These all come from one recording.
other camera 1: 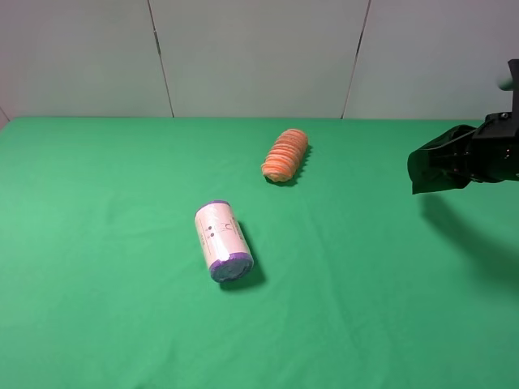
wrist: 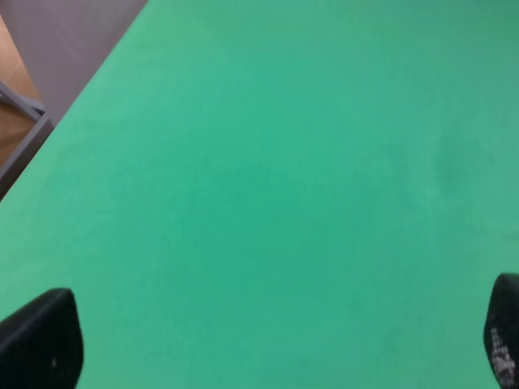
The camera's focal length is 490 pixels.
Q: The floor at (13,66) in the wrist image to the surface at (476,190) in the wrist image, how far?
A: Around 45.9 in, point to point.
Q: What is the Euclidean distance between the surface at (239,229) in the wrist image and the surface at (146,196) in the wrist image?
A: 3.2 in
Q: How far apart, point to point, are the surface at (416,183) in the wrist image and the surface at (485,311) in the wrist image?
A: My estimate is 12.7 in.
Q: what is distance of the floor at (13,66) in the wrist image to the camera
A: I'd estimate 47.7 in.
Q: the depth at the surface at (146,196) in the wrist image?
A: Approximately 15.6 in.
